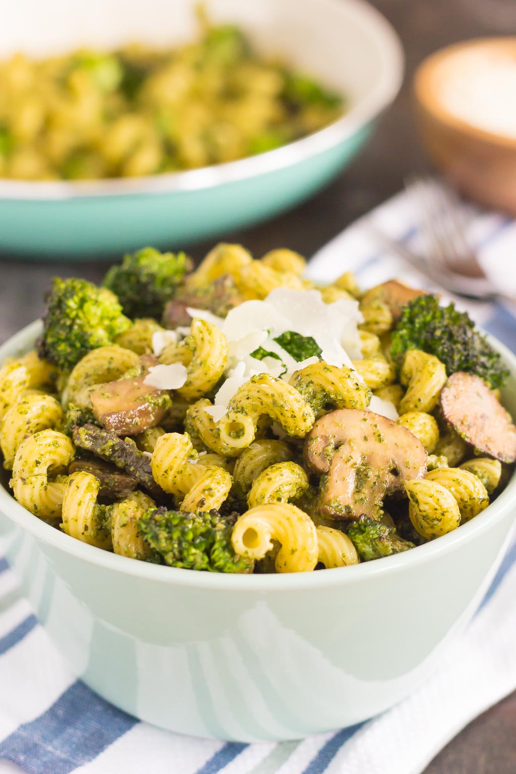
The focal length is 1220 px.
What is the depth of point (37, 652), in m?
0.389
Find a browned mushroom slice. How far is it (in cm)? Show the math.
Location: (362, 461)
Endpoints: (313, 469), (424, 450)
Apparent size = √((424 − 313)² + (469 − 450)²) = 113 px
Real size ≈ 3.2 cm
Distance = focal length × real size / apparent size = 1220 × 3.2 / 113 = 34.5 cm
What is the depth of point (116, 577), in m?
0.314
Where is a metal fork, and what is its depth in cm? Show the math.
Location: (442, 242)
Endpoints: (407, 180), (474, 298)
Apparent size = √((474 − 407)² + (298 − 180)²) = 136 px
Real size ≈ 6.4 cm
Distance = focal length × real size / apparent size = 1220 × 6.4 / 136 = 57.4 cm
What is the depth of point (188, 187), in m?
0.549
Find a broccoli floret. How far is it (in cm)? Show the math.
Location: (446, 340)
Endpoints: (400, 316), (508, 372)
Apparent size = √((508 − 400)² + (372 − 316)²) = 122 px
Real size ≈ 3.8 cm
Distance = focal length × real size / apparent size = 1220 × 3.8 / 122 = 38.0 cm
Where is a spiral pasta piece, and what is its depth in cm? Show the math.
Location: (267, 405)
Endpoints: (218, 423), (307, 401)
Apparent size = √((307 − 218)² + (423 − 401)²) = 92 px
Real size ≈ 2.5 cm
Distance = focal length × real size / apparent size = 1220 × 2.5 / 92 = 33.2 cm
